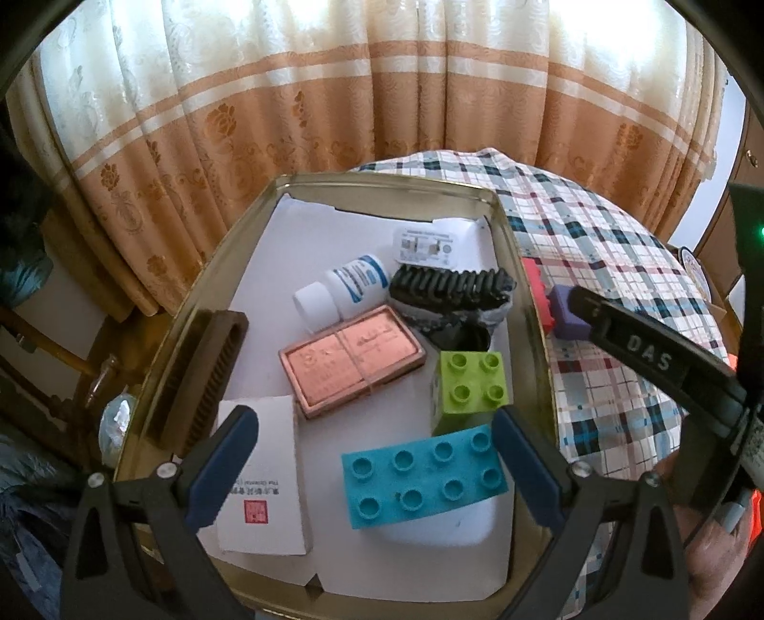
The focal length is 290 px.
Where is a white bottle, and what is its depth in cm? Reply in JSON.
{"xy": [351, 289], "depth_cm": 16.4}
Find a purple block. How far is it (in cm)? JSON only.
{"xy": [568, 328], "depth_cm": 17.6}
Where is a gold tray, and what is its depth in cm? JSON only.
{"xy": [418, 199], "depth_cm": 23.8}
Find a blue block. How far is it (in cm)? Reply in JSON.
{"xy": [447, 472], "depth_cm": 9.8}
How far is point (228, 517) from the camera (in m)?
0.10
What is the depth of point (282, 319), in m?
0.19
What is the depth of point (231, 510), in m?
0.10
